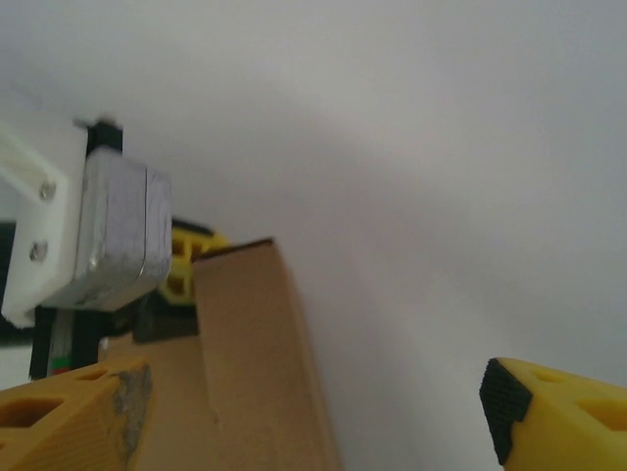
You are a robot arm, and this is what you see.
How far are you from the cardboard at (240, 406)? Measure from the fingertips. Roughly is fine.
8 cm
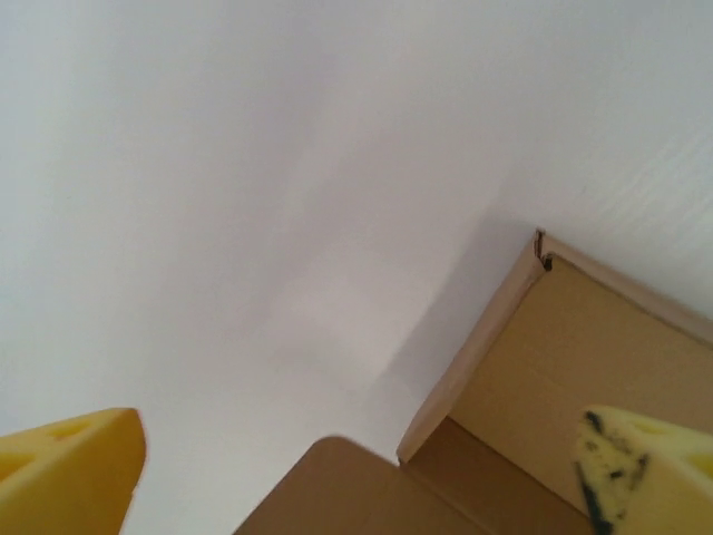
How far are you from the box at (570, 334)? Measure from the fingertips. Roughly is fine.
12 cm
